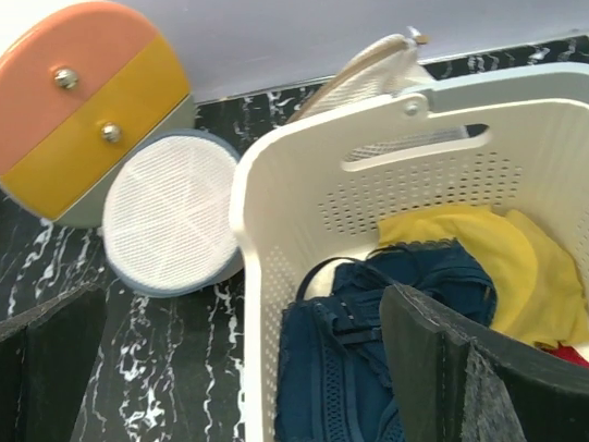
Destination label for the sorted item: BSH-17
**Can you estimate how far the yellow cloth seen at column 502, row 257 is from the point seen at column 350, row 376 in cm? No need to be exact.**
About 17 cm apart.

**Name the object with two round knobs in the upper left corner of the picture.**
A small rounded drawer unit

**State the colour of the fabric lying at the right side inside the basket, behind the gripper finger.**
The fabric is yellow.

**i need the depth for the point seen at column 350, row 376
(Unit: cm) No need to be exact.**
It's about 35 cm away.

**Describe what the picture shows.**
A white plastic basket holding dark blue and yellow fabric items sits on a dark marbled surface, with a round mesh-topped object and a rounded drawer unit beside it and dark gripper fingers at the photo's lower edges.

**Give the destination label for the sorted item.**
The destination label is BSH-17.

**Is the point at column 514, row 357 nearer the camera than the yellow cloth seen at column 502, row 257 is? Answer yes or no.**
Yes.

